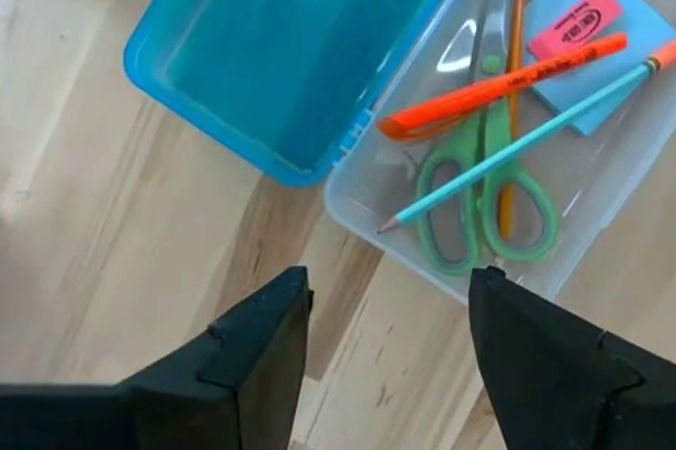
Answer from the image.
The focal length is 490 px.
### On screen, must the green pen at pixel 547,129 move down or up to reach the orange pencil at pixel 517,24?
up

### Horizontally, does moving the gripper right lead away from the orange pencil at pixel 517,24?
Nope

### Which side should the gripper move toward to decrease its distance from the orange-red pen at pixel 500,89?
right

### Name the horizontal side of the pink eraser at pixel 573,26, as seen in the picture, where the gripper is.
left

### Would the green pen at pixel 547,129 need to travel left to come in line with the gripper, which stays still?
Yep

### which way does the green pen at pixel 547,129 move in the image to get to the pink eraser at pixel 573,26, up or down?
up

